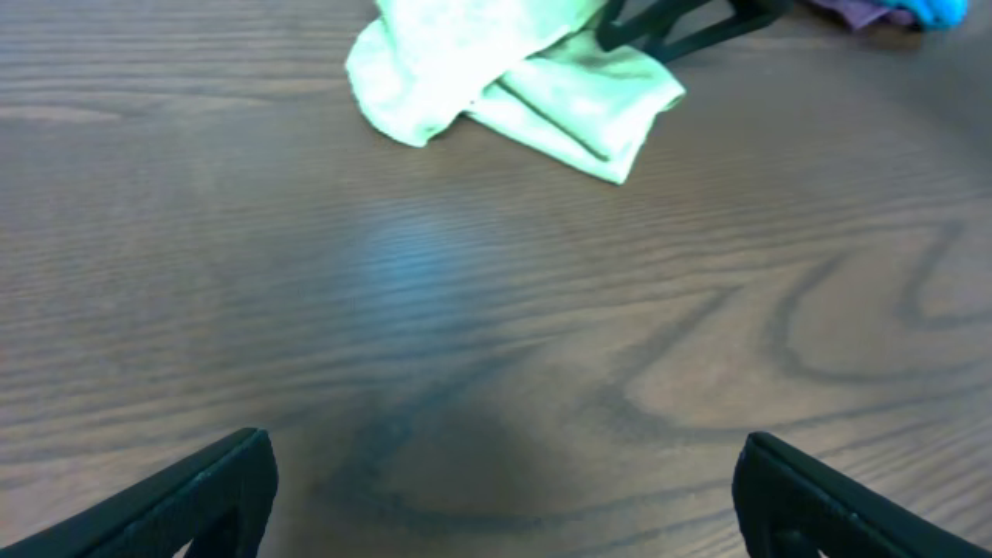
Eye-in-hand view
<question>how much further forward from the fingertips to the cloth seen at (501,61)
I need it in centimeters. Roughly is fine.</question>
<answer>25</answer>
